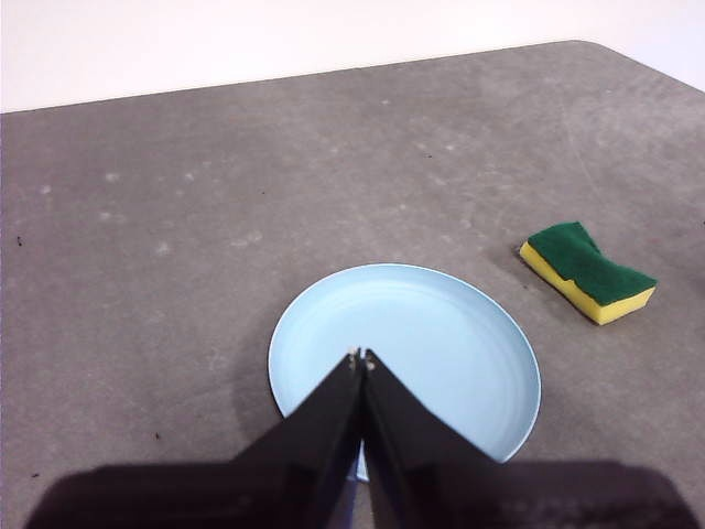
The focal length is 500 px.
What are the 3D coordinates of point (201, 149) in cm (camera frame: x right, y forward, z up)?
(-19.8, 62.1, 14.4)

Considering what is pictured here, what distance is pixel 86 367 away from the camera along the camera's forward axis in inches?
14.76

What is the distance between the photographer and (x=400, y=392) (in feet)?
0.339

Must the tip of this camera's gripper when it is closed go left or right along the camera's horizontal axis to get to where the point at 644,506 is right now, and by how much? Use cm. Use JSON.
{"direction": "right", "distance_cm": 2.9}

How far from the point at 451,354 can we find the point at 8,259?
40.1 cm

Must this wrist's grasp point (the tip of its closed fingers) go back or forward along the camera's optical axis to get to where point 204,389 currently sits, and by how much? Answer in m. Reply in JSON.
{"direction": "forward", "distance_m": 0.237}

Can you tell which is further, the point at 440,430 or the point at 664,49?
the point at 664,49

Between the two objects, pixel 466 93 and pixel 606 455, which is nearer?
pixel 606 455

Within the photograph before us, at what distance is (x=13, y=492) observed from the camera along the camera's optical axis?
1.000 feet

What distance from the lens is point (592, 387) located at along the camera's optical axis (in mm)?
402

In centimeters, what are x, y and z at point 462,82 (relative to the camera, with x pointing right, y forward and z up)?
(17.2, 85.2, 31.2)

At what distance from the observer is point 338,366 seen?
0.118 metres

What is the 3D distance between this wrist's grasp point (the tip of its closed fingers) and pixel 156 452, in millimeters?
259

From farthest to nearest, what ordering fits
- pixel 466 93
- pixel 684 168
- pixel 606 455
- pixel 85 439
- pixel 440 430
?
1. pixel 466 93
2. pixel 684 168
3. pixel 606 455
4. pixel 85 439
5. pixel 440 430

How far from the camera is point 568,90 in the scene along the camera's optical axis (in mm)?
861

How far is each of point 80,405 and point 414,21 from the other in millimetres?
780

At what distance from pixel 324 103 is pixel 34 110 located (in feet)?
1.266

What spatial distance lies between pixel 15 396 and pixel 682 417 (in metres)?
0.493

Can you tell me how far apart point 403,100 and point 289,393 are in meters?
0.556

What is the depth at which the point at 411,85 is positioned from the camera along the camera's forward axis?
0.826m

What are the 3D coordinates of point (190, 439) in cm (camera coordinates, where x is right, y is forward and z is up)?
(-11.6, 34.1, -11.8)

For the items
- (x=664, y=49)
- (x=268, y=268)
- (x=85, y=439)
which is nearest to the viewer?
(x=85, y=439)

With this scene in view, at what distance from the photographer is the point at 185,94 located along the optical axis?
2.402ft

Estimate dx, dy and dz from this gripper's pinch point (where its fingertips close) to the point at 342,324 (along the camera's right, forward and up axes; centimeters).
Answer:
(-1.6, 28.9, -2.3)

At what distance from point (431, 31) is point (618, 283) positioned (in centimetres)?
63.0

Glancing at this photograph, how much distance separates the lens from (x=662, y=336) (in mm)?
449

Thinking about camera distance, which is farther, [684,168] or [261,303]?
[684,168]
